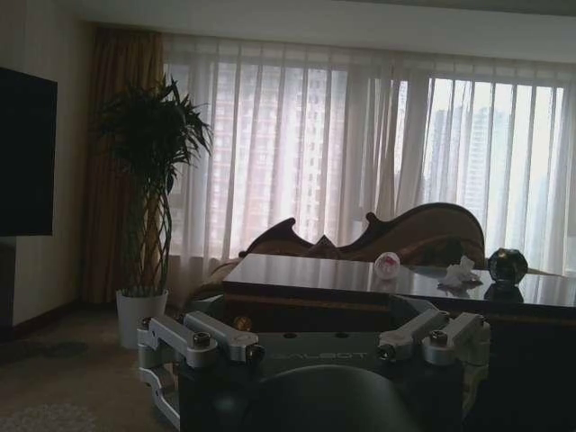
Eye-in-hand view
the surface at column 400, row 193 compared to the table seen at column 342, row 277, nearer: The table seen at column 342, row 277
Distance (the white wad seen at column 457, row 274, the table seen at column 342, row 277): 35 cm
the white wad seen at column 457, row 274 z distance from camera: 100 cm
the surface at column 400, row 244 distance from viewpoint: 235 cm
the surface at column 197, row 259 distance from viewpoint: 306 cm
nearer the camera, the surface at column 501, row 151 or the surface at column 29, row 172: The surface at column 29, row 172
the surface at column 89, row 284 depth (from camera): 286 cm
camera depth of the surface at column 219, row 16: 245 cm
